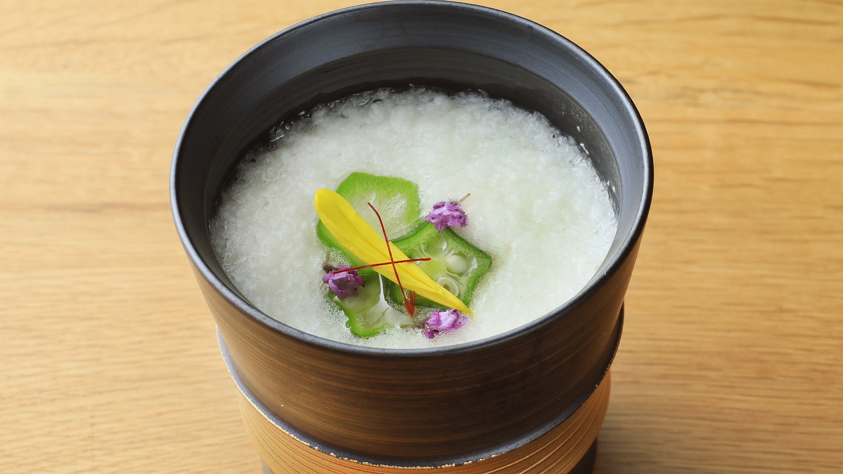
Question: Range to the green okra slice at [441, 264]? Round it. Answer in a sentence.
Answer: Along the camera's viewing axis, the green okra slice at [441, 264] is 0.24 m out.

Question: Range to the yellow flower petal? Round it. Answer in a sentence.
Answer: Along the camera's viewing axis, the yellow flower petal is 0.24 m out.

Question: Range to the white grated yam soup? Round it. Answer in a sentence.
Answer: Along the camera's viewing axis, the white grated yam soup is 0.26 m out.

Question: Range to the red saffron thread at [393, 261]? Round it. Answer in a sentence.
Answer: Along the camera's viewing axis, the red saffron thread at [393, 261] is 0.23 m out.

